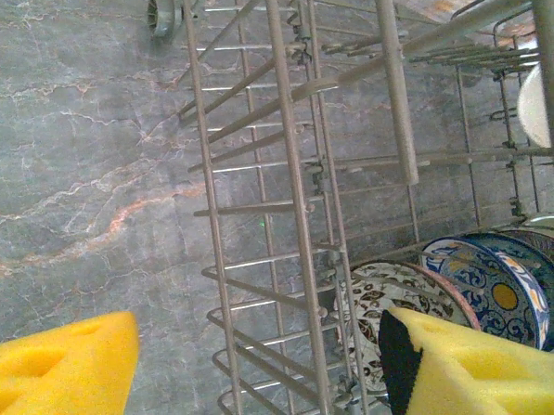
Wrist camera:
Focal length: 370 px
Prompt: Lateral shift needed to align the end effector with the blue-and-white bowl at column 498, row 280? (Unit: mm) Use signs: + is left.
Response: -217

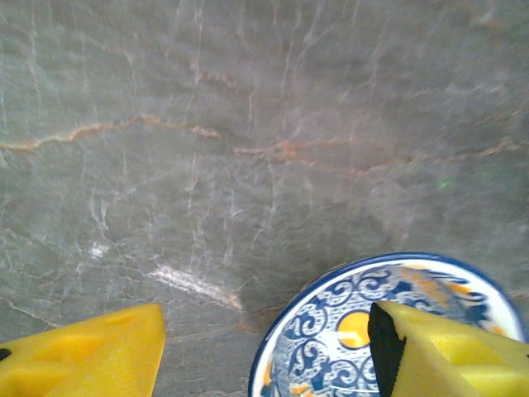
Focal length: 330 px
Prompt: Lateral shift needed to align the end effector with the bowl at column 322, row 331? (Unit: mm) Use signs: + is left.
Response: -32

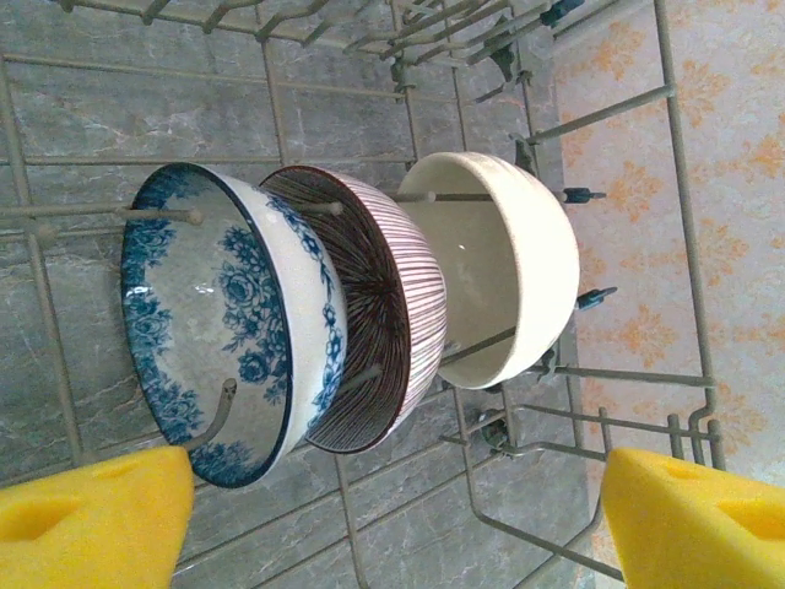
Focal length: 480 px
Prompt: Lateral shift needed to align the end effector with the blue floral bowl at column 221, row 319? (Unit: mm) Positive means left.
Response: 81

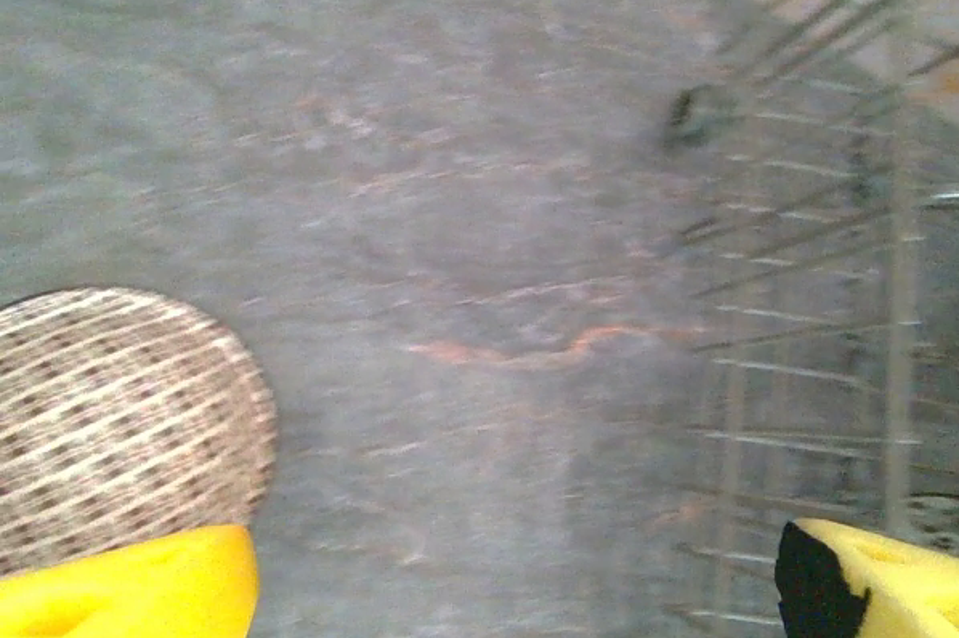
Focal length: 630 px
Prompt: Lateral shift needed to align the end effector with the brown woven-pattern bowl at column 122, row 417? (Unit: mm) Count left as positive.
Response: 172

